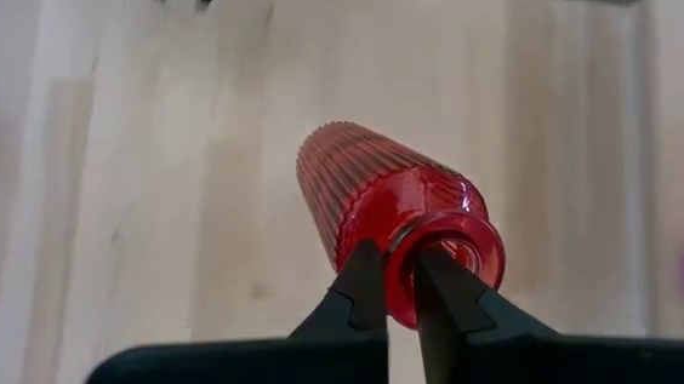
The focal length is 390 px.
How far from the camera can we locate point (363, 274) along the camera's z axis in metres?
0.082

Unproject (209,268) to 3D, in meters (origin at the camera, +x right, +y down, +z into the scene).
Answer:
(-0.109, 0.063, 0.327)

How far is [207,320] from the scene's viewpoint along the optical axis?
1.056 ft

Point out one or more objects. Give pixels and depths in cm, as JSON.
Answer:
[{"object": "red ribbed vase", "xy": [372, 198], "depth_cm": 11.3}]

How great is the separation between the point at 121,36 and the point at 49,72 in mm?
63

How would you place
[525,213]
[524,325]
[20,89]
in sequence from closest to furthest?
[524,325]
[20,89]
[525,213]

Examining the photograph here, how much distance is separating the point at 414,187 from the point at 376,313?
0.180 ft

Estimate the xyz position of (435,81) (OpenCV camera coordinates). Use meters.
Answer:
(0.091, -0.107, 0.379)

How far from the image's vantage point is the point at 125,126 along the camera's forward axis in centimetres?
32.9

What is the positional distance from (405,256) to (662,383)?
6.4 centimetres

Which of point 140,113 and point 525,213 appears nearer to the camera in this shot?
point 140,113

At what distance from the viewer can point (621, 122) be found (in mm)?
409

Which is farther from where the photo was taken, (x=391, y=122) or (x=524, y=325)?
(x=391, y=122)

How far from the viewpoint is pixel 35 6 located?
1.079ft

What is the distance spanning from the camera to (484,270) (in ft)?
0.346

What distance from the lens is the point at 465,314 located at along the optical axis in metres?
0.066

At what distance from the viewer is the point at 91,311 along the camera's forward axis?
309mm

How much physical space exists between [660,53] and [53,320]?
0.472m
